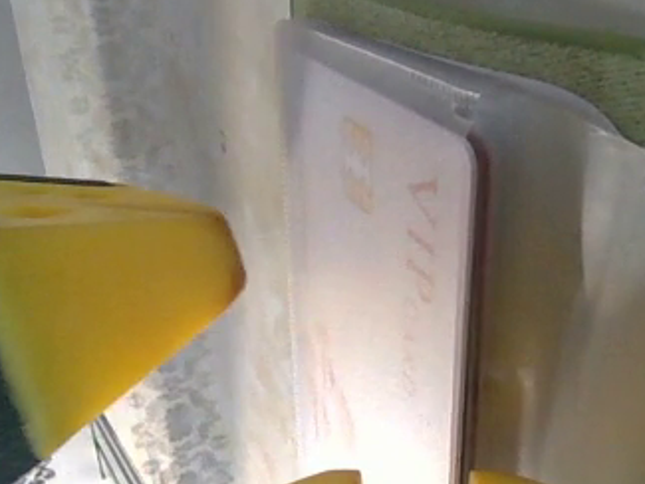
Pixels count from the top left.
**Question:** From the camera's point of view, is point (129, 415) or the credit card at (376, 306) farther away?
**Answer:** Point (129, 415)

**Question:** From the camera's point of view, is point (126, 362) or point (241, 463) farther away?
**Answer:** Point (241, 463)

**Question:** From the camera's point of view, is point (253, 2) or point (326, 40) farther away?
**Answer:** Point (253, 2)

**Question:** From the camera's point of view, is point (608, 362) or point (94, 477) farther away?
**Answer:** Point (94, 477)

